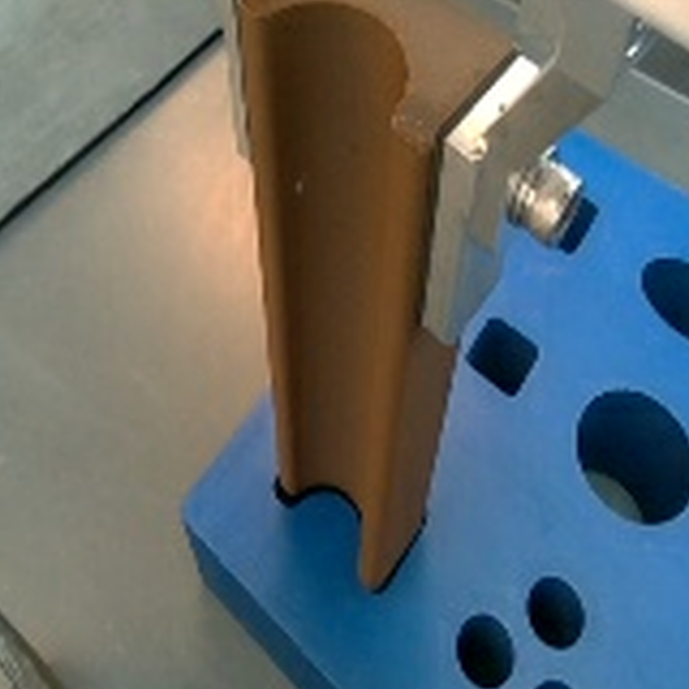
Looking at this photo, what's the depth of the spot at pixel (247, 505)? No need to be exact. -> The camera is 237 millimeters from the spot at pixel (247, 505).
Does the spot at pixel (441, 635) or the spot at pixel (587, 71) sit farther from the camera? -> The spot at pixel (441, 635) is the more distant one.
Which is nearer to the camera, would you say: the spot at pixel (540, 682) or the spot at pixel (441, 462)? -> The spot at pixel (540, 682) sits closer.
